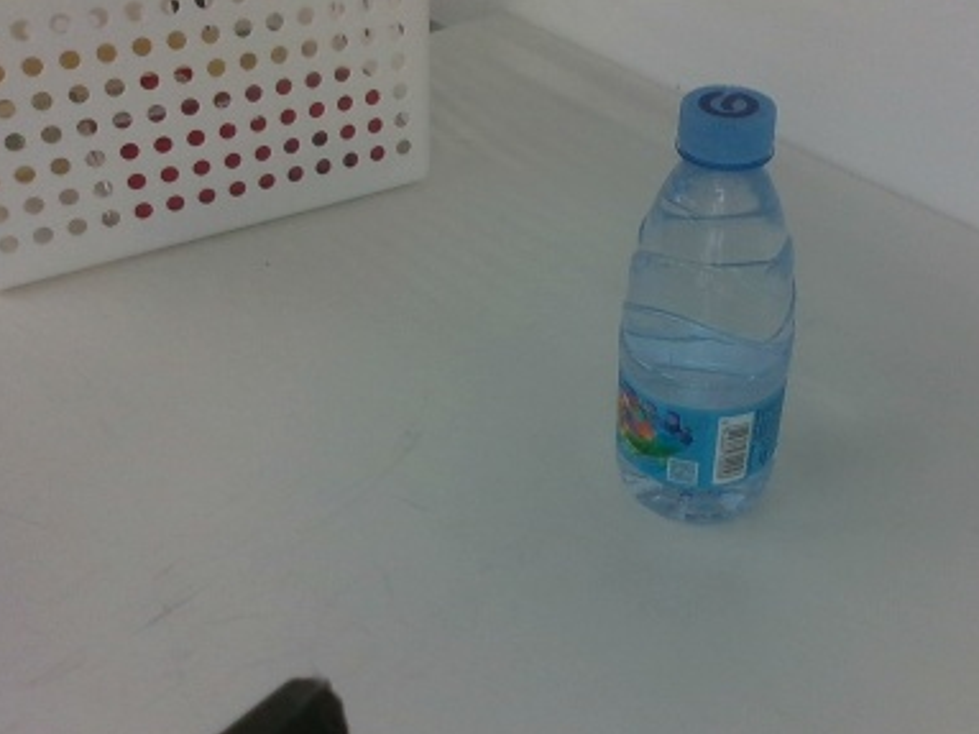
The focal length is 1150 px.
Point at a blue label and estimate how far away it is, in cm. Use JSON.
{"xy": [699, 448], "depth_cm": 42.1}
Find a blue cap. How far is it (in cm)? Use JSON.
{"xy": [727, 113], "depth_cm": 36.0}
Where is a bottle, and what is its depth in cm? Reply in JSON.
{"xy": [709, 303], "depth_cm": 38.6}
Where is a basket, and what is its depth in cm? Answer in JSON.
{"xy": [131, 118], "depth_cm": 53.7}
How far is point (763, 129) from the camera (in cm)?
36.3
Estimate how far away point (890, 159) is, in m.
0.681
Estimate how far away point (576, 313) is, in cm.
56.9
